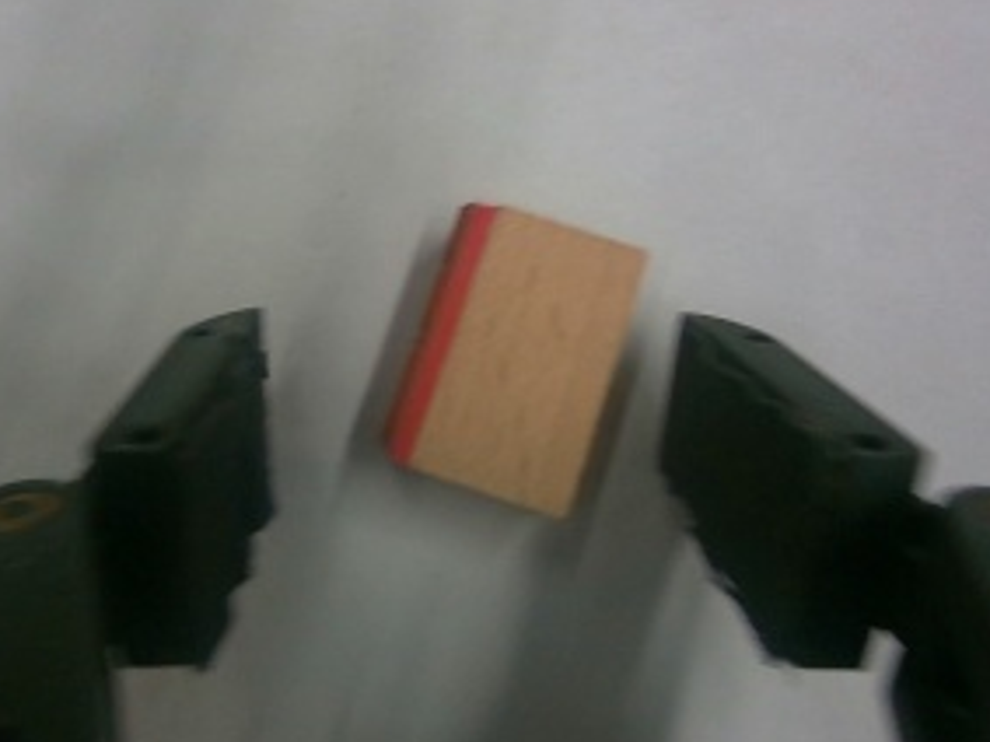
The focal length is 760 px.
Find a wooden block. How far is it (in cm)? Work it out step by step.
Position in the image: (498, 404)
Opposite edges: (472, 488), (560, 226)
Apparent span = √((560 − 472)² + (488 − 226)²) = 276 px
Physical span ≈ 3.5 cm
Depth = focal length × physical span ÷ apparent span = 760 × 3.5 ÷ 276 = 9.6 cm
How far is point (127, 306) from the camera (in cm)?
11.2
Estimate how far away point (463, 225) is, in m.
0.098
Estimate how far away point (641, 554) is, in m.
0.106
